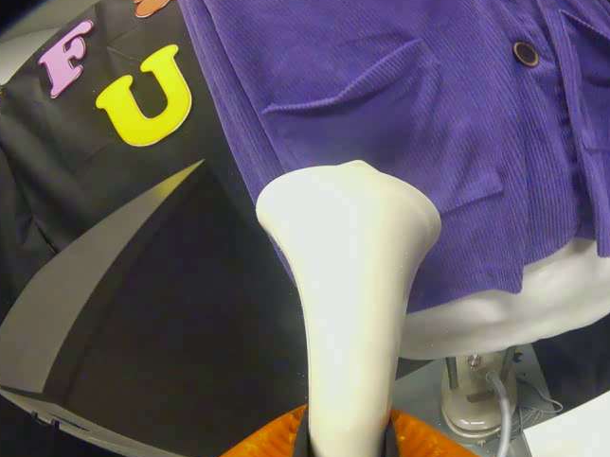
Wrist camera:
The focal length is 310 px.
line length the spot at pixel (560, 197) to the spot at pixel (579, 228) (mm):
42
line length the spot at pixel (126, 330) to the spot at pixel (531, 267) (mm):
310
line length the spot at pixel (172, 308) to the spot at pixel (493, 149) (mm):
257
